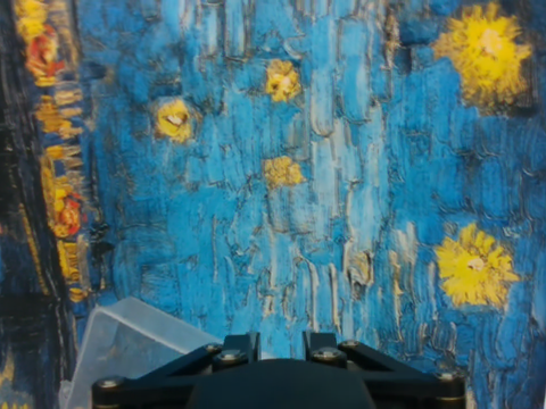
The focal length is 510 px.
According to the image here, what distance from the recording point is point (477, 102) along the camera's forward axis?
289 millimetres

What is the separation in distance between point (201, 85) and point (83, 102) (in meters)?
0.08

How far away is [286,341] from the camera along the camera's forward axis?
12.79 inches

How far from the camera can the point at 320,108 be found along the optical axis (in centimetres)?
30.3

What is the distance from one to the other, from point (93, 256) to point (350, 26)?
0.706ft

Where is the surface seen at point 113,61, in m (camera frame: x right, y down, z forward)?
(-0.098, -0.088, 0.320)

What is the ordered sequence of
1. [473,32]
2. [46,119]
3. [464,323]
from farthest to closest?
[46,119]
[464,323]
[473,32]

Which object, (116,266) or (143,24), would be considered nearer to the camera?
(143,24)

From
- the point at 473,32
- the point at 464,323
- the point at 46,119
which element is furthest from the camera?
the point at 46,119

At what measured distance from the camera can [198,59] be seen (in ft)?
1.02

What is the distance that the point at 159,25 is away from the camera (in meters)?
0.31

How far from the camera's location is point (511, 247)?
0.972ft

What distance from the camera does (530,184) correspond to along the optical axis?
29.1 centimetres

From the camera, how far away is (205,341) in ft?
1.04

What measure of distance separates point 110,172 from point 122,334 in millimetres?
107

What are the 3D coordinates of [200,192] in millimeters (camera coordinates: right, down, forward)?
(-45, -7, 322)

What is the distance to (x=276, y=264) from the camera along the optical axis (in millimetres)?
320

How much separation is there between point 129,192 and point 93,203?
25 millimetres

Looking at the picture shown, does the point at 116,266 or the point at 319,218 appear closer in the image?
the point at 319,218

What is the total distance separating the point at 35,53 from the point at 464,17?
0.851 ft

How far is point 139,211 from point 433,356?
20.3 cm

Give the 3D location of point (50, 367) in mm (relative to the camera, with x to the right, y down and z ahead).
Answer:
(-150, 110, 354)

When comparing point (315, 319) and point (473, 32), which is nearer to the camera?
point (473, 32)
